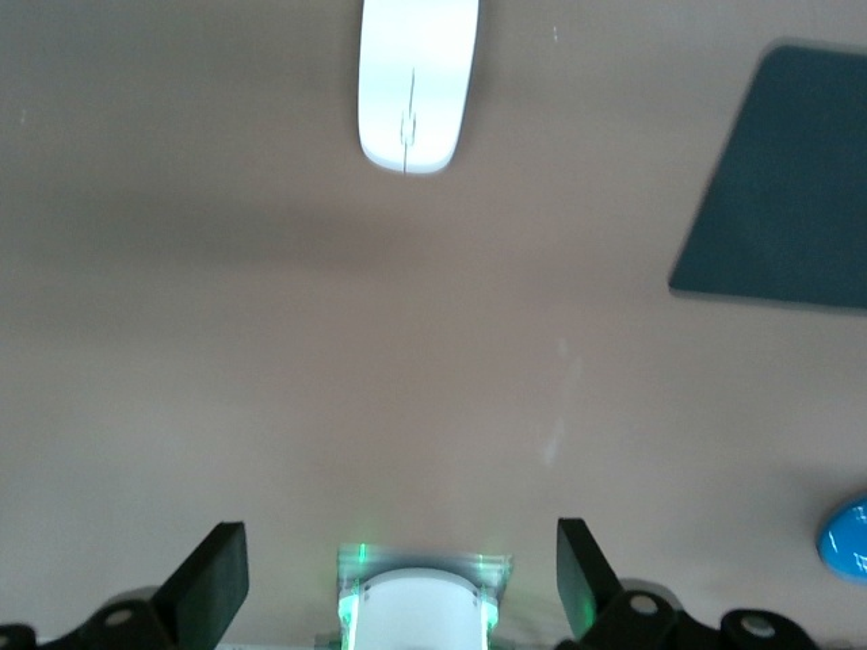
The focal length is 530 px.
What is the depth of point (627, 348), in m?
0.401
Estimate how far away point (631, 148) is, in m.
0.311
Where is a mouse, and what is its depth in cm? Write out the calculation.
Position in the image: (416, 50)
Endpoints: (359, 84), (468, 88)
Span in the image = √((468 − 359)² + (88 − 84)²) = 109 px
Physical span ≈ 5.8 cm
Depth = focal length × physical span / span in the image = 530 × 5.8 / 109 = 28.2 cm
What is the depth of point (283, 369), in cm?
41.2
